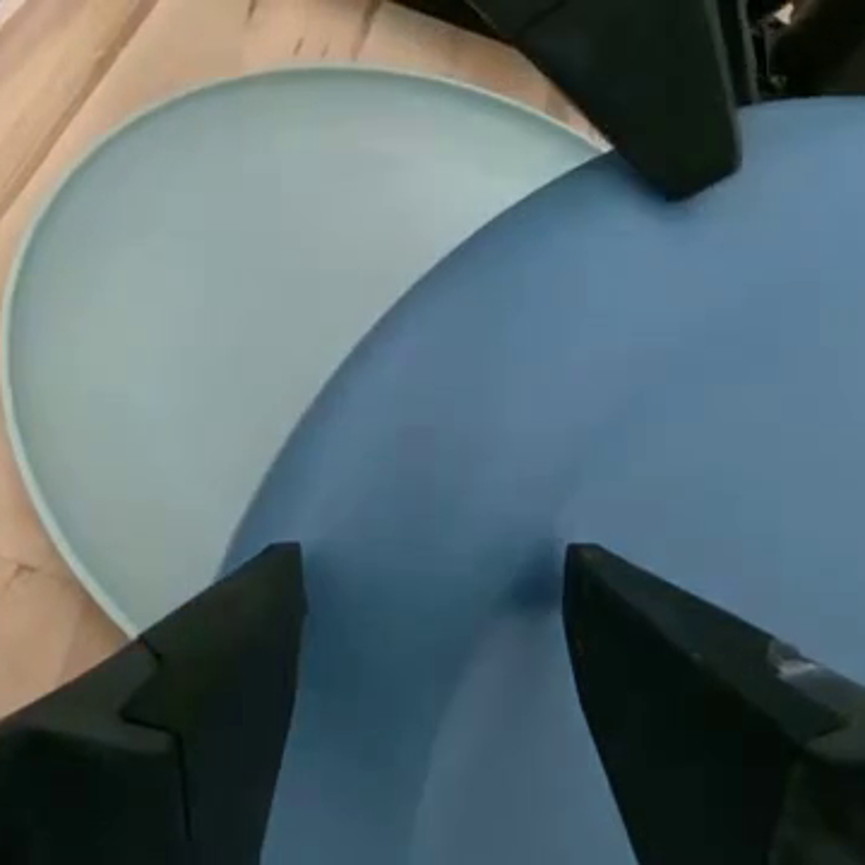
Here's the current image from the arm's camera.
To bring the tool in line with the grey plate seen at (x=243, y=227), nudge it left.
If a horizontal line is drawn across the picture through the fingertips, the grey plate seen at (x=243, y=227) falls above it.
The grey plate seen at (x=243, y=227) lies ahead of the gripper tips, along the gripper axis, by 0.183 m.
